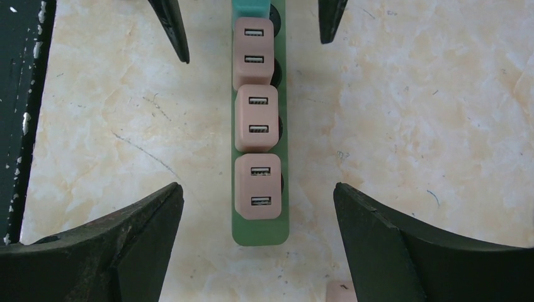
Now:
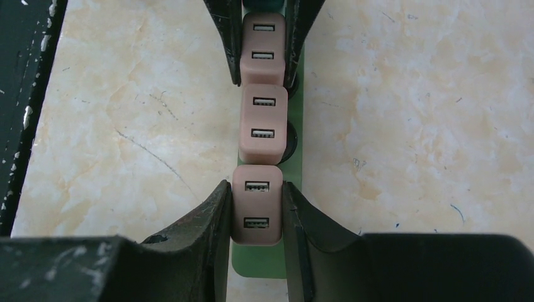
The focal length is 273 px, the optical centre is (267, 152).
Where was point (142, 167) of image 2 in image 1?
[140, 167]
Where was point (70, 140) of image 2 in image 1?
[70, 144]
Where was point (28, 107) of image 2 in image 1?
[25, 113]
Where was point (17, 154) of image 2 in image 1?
[19, 159]
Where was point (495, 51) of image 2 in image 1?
[469, 44]
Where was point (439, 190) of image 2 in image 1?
[417, 178]
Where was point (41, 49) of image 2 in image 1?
[34, 56]
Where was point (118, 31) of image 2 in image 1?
[108, 36]
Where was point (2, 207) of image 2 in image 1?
[10, 210]
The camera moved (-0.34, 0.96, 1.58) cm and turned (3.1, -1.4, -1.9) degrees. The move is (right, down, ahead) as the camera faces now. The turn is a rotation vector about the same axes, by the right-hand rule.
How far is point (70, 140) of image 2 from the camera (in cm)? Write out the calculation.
In image 1: (70, 144)
Lens distortion: small
Without the rotation = (70, 144) rotated by (-3.1, 1.4, 1.9) degrees = (80, 152)
Disparity in y = 152 - 140 = 12 px
Pixels from centre = 152 - 152 = 0 px
Depth = (focal length * move down - pixels from centre * move ahead) / disparity = (273 * 0.96 - 0 * 1.58) / 12 = (262.08 - 0) / 12 = 262.08 / 12 = 21.8 cm
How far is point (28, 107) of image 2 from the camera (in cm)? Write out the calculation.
In image 1: (25, 113)
Lens distortion: small
Without the rotation = (25, 113) rotated by (-3.1, 1.4, 1.9) degrees = (39, 121)
Disparity in y = 121 - 107 = 14 px
Pixels from centre = 121 - 152 = -31 px
Depth = (focal length * move down - pixels from centre * move ahead) / disparity = (273 * 0.96 - (-31) * 1.58) / 14 = (262.08 - (-48.98)) / 14 = 311.06 / 14 = 22.2 cm
